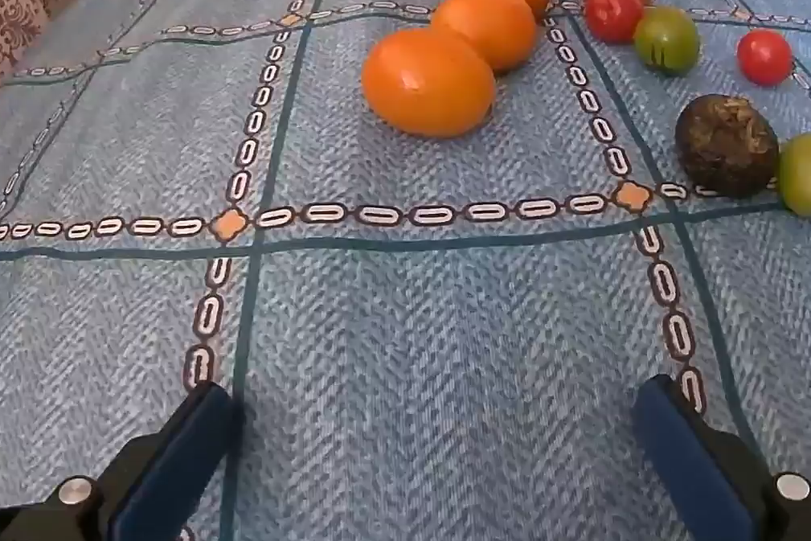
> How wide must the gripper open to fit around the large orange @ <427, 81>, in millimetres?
Somewhere near 43 mm.
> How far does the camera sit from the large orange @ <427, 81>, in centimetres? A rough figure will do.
About 15 cm.
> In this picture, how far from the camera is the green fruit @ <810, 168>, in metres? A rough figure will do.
About 0.13 m.
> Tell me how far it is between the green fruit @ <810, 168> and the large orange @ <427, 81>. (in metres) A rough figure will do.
Estimated: 0.13 m.
